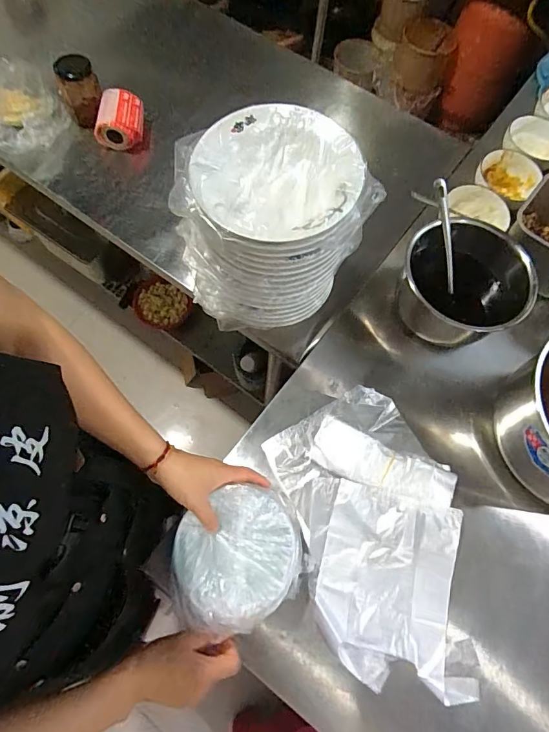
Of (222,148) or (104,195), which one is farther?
(104,195)

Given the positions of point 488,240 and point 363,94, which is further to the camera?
point 363,94

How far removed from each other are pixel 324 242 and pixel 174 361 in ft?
4.273

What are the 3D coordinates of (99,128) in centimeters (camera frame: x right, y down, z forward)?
(-33.2, -45.0, 80.8)

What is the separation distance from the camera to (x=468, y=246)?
2.293 feet

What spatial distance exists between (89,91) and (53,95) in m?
0.089

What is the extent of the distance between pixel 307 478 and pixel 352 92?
33.10 inches

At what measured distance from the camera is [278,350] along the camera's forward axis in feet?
2.348

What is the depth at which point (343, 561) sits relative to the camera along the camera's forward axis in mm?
574

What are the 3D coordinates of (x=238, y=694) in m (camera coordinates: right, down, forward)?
(-0.100, 0.898, 1.168)

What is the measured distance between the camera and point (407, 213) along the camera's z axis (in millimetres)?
813

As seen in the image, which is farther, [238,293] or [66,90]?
[66,90]

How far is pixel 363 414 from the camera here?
0.625m

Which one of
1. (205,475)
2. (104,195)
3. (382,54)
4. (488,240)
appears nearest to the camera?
(205,475)

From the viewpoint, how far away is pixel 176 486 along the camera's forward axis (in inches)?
19.81

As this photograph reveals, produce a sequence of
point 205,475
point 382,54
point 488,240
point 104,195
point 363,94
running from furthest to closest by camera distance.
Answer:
point 382,54 → point 363,94 → point 104,195 → point 488,240 → point 205,475

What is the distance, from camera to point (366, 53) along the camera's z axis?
1.921 metres

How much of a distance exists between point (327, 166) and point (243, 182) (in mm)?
103

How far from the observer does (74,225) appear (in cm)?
138.5

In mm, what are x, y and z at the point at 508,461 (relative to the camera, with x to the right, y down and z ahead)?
(357, 146, 651)

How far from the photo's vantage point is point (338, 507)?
59.7cm

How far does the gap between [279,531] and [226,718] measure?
3.325 ft

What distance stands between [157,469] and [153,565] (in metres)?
0.163
